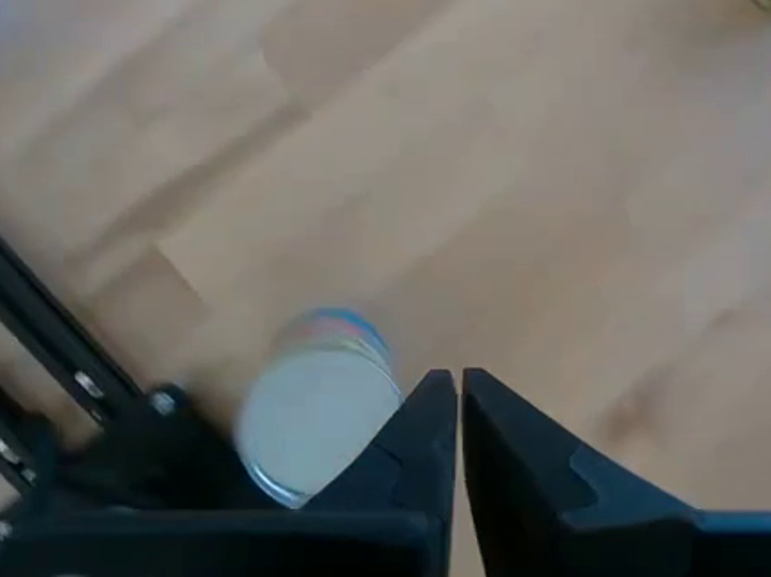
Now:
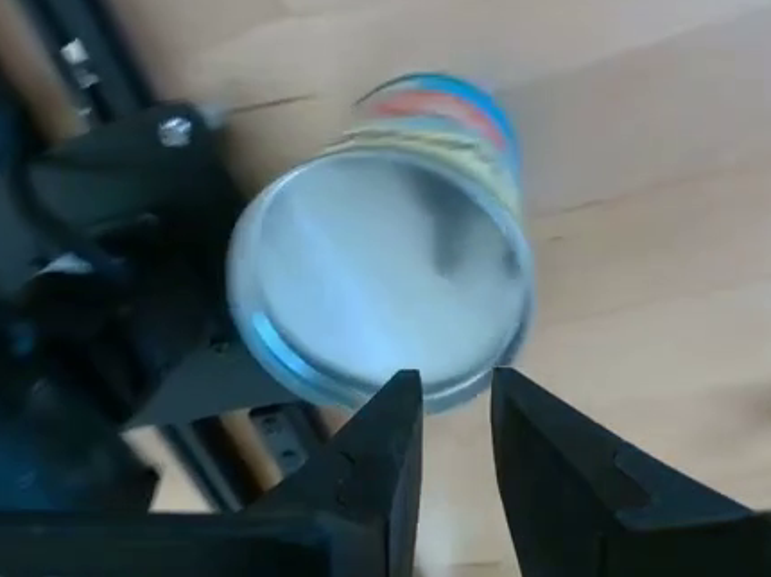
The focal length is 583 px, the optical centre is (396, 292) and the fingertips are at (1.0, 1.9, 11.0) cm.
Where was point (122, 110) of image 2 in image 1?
[122, 407]
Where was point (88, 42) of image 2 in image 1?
[90, 370]
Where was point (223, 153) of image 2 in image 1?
[193, 411]
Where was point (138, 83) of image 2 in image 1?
[129, 386]
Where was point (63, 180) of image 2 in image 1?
[95, 465]
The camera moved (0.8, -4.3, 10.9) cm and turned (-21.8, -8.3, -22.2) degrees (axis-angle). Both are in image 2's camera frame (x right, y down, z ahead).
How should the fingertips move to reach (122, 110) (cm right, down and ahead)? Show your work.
Same point in image 1: (122, 407)
Lens distortion: small
With the camera's turn undone = (122, 407) rotated by (21.8, 8.3, 22.2) degrees = (232, 93)
Parallax in x = 232 − 122 = 110 px
Pixels from centre = 232 − 396 = -164 px
Depth = (focal length × move right − pixels from centre × move ahead) ÷ parallax = (583 × 0.8 − (-164) × 10.9) ÷ 110 = (466.4 − (-1787.6)) ÷ 110 = 2254 ÷ 110 = 20.5 cm
Right of the camera = (x − centre x) × depth ÷ focal length = (122 − 396) × 20.5 ÷ 583 = -9.6 cm
Down from the camera = (y − centre y) × depth ÷ focal length = (110 − 292) × 20.5 ÷ 583 = -6.4 cm
Offset = (right, down, depth) − fingertips = (-9.6, -6.4, 20.5) − (1.0, 1.9, 11.0) = (-10.6, -8.3, 9.5) cm
Between the fingers? no
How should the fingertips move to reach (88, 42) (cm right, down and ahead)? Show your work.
Same point in image 1: (90, 370)
Lens distortion: small
With the camera's turn undone = (90, 370) rotated by (21.8, 8.3, 22.2) degrees = (212, 45)
Parallax in x = 212 − 88 = 124 px
Pixels from centre = 212 − 396 = -184 px
Depth = (focal length × move right − pixels from centre × move ahead) ÷ parallax = (583 × 0.8 − (-184) × 10.9) ÷ 124 = (466.4 − (-2005.6)) ÷ 124 = 2472 ÷ 124 = 19.9 cm
Right of the camera ≈ -10.6 cm
Down from the camera ≈ -8.7 cm
Offset = (right, down, depth) − fingertips = (-10.6, -8.7, 19.9) − (1.0, 1.9, 11.0) = (-11.6, -10.6, 8.9) cm
Between the fingers? no
